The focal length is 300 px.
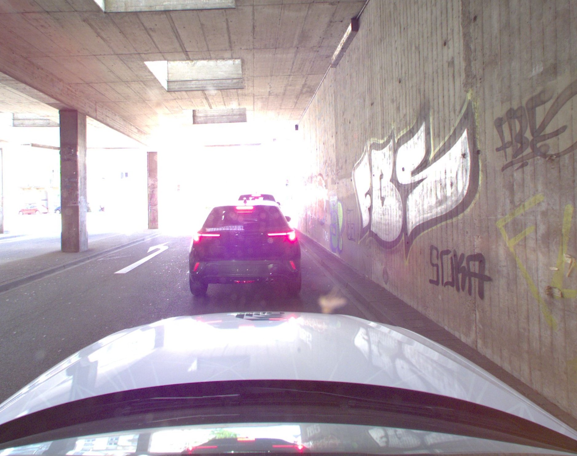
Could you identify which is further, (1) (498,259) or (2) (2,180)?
(2) (2,180)

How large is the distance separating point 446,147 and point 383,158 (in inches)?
61.8

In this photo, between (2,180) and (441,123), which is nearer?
(441,123)

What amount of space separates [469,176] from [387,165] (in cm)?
174

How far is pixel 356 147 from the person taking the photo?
235 inches

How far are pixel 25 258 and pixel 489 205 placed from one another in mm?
9535

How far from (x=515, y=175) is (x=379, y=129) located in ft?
8.82

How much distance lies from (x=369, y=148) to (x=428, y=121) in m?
1.87

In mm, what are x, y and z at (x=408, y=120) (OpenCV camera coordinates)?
(1557, -1423, 4031)

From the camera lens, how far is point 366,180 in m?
5.64

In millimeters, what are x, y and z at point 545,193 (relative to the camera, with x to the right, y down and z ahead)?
(1793, -258, 2309)

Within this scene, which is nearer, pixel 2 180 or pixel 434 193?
pixel 434 193

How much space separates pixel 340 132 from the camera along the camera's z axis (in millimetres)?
7001

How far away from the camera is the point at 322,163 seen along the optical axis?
352 inches

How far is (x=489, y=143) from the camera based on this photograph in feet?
9.01

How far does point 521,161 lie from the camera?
2.46 meters

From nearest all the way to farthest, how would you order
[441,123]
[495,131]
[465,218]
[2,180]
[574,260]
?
[574,260], [495,131], [465,218], [441,123], [2,180]

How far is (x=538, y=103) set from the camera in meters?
2.27

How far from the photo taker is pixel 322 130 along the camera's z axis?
868 cm

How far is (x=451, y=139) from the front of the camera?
3204 mm

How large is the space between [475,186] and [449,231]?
1.97 ft

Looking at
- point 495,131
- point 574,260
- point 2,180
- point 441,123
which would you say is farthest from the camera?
point 2,180

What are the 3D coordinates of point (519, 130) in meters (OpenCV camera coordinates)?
(1.77, -0.76, 2.46)
